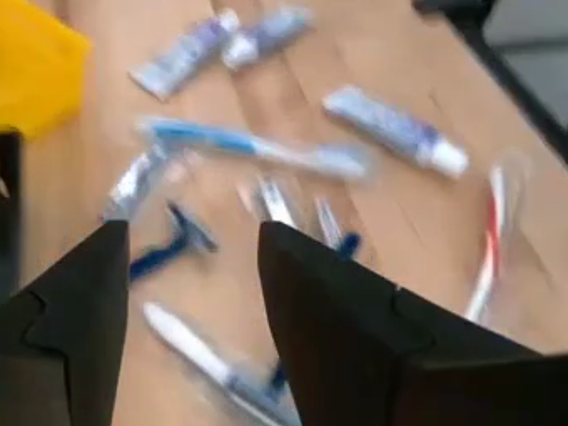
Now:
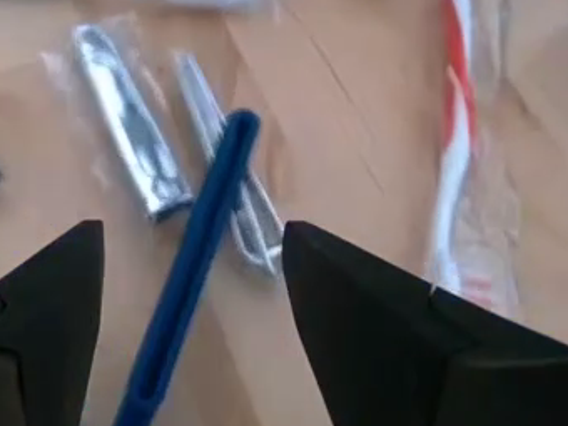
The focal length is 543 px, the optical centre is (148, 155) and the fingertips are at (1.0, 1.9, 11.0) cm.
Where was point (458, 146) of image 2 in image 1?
[486, 274]
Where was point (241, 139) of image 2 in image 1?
[350, 246]
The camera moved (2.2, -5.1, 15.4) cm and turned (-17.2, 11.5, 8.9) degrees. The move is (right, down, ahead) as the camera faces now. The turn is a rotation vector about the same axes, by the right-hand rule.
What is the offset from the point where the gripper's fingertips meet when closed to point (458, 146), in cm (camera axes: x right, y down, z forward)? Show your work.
Match in image 1: (486, 274)
Lens distortion: small
With the camera's turn undone = (486, 274) rotated by (17.2, -11.5, -8.9) degrees = (349, 65)
Shift in x = 349 - 458 = -109 px
Pixels from centre = 349 - 148 = 201 px
Depth = (focal length * move right - pixels from centre * move ahead) / shift = (543 * 2.2 - 201 * 15.4) / (-109) = (1194.6 - 3095.4) / (-109) = -1900.8 / (-109) = 17.4 cm
Right of the camera = (x - centre x) * depth / focal length = (458 - 148) * 17.4 / 543 = 9.9 cm
Down from the camera = (y - centre y) * depth / focal length = (146 - 155) * 17.4 / 543 = -0.3 cm
From the fingertips = (right, down, depth) - fingertips = (9.9, -0.3, 17.4) - (1.0, 1.9, 11.0) = (8.9, -2.2, 6.4) cm
Between the fingers? no
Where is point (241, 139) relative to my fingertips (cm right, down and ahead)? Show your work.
Match in image 1: (350, 246)
Lens distortion: small
With the camera's turn undone = (350, 246) rotated by (17.2, -11.5, -8.9) degrees = (232, 59)
Shift in y = 59 - 139 = -80 px
Pixels from centre = 59 - 155 = -96 px
Depth = (focal length * move down - pixels from centre * move ahead) / shift = (543 * (-5.1) - (-96) * 15.4) / (-80) = (-2769.3 - (-1478.4)) / (-80) = -1290.9 / (-80) = 16.1 cm
Right of the camera = (x - centre x) * depth / focal length = (241 - 148) * 16.1 / 543 = 2.8 cm
Down from the camera = (y - centre y) * depth / focal length = (139 - 155) * 16.1 / 543 = -0.5 cm
From the fingertips = (right, down, depth) - fingertips = (2.8, -0.5, 16.1) - (1.0, 1.9, 11.0) = (1.8, -2.4, 5.1) cm
Between the fingers? no
